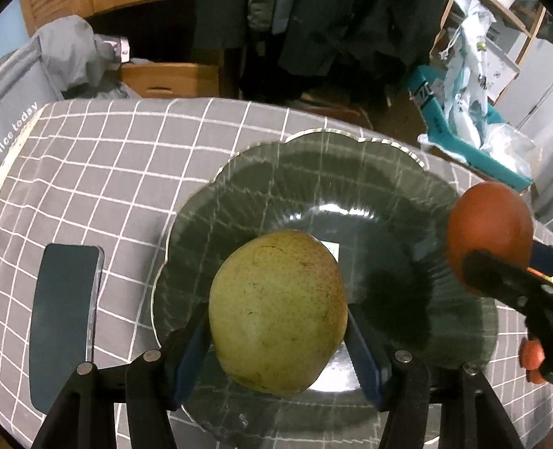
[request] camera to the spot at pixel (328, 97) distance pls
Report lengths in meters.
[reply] 0.675
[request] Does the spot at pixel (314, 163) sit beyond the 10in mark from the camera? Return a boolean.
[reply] False
